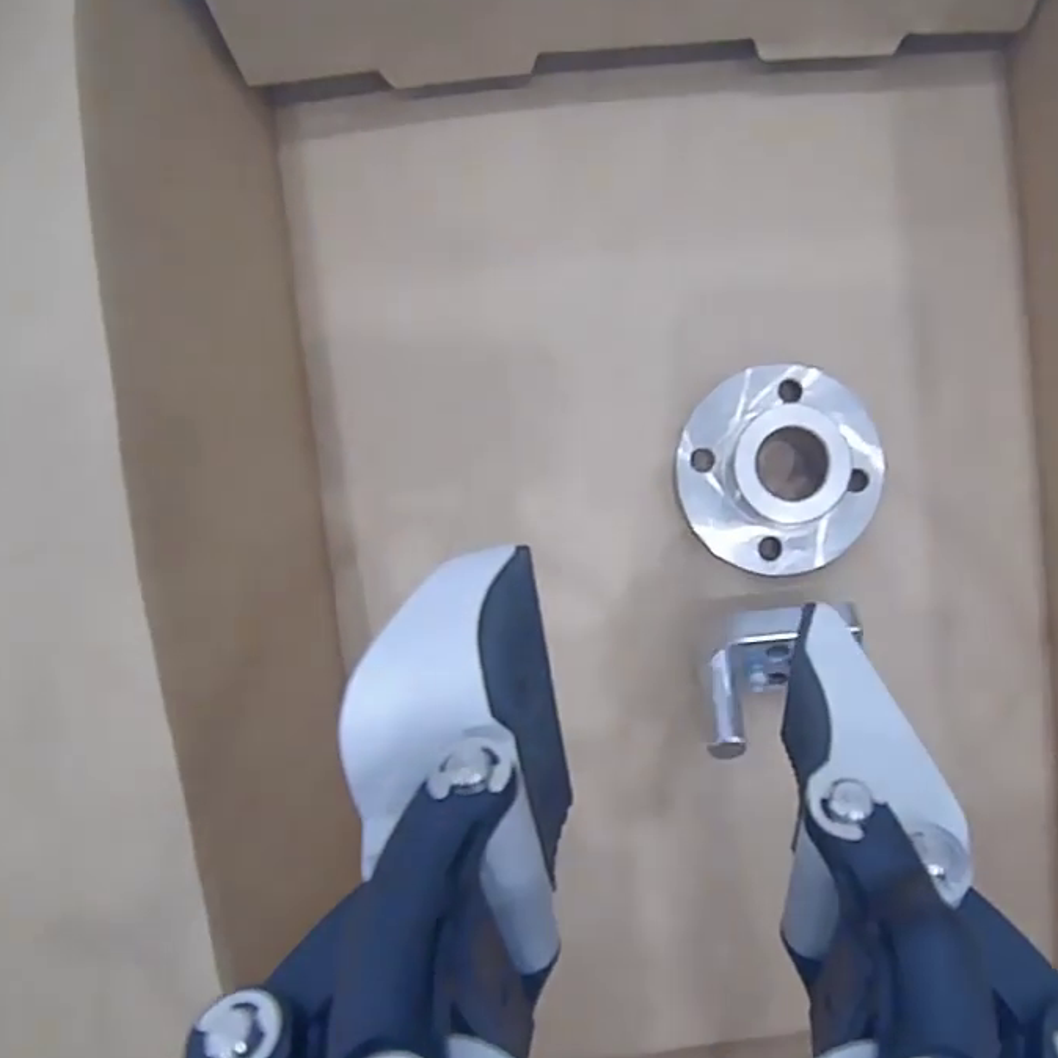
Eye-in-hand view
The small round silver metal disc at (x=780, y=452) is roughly 5.5 cm across.
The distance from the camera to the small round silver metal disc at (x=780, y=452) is 20.0 cm.
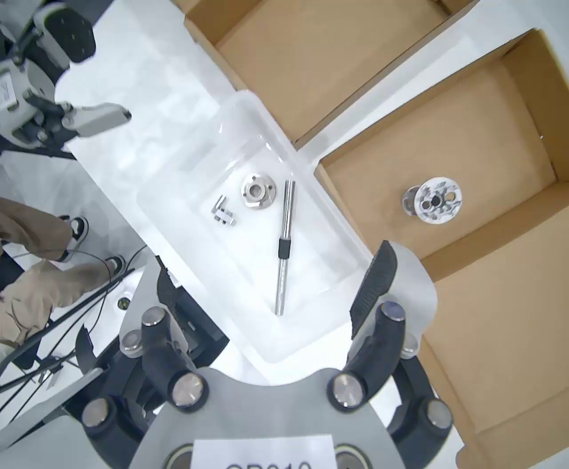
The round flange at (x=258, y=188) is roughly 5.5 cm across.
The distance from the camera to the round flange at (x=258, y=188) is 34.2 cm.
